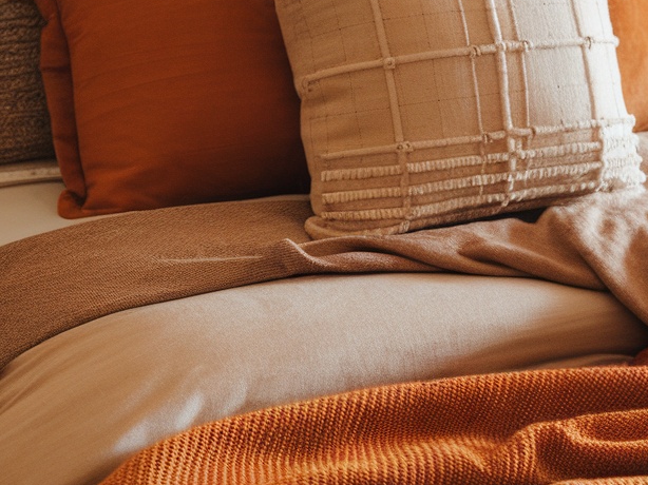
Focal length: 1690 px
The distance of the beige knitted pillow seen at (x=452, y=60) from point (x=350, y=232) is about 0.3 m.
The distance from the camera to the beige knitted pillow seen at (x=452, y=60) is 2.3 m.
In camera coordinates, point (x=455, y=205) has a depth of 2.3 m.
